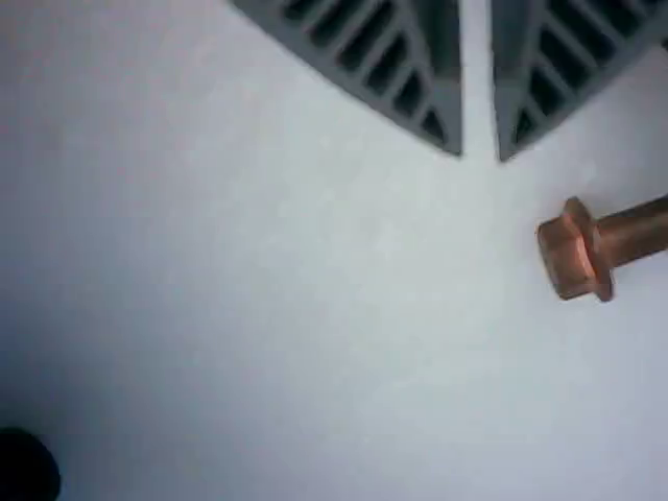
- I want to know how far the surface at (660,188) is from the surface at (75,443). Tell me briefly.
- That's roughly 27.1 centimetres.
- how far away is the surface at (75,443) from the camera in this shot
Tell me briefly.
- Approximately 18.2 centimetres.
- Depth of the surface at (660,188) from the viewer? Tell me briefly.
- Estimated at 21.7 centimetres.
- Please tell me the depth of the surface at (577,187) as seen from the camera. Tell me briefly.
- I'd estimate 22.0 centimetres.
